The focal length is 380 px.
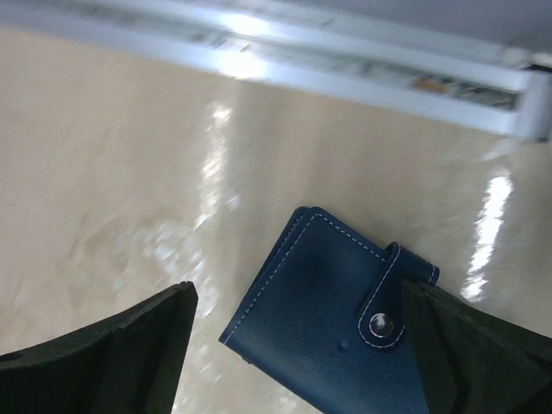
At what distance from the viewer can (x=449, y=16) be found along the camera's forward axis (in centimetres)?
15.1

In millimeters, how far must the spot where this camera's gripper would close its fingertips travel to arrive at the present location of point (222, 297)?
55

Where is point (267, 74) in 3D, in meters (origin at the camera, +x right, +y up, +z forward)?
(-0.003, 0.060, 0.172)

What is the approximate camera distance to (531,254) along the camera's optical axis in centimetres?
15.2

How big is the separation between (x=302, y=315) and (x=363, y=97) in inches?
3.78

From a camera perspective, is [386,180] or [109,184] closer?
[386,180]

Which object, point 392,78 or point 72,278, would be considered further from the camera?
point 72,278

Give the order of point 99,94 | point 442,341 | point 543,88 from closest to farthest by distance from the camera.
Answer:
point 442,341 → point 543,88 → point 99,94

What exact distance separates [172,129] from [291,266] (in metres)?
0.091

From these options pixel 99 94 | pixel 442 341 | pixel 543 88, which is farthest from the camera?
pixel 99 94

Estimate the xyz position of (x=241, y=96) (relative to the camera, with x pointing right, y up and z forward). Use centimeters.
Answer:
(-1.5, 5.1, 17.5)

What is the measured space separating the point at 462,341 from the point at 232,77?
143 mm

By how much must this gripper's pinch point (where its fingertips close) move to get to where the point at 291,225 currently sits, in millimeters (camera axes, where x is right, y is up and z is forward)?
(-3, 21, 7)

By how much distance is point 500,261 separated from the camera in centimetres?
15.5

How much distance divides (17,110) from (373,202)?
188 mm

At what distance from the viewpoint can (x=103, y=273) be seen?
20.1 centimetres

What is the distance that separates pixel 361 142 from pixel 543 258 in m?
0.093

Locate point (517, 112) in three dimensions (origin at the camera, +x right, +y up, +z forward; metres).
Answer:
(0.101, 0.040, 0.149)

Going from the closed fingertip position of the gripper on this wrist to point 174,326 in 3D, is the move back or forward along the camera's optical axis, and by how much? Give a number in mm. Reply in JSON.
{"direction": "back", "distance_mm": 20}

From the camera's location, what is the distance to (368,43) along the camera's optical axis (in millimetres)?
161

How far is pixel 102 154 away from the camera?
0.194 meters

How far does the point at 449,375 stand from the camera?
0.329ft

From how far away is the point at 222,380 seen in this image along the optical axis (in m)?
0.191

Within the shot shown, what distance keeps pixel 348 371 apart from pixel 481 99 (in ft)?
0.408

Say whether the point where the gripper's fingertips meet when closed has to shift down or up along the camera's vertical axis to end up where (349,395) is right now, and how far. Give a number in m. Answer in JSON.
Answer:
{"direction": "down", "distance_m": 0.045}

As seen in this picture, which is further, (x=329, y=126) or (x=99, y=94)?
(x=99, y=94)

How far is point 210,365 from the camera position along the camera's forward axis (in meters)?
0.191
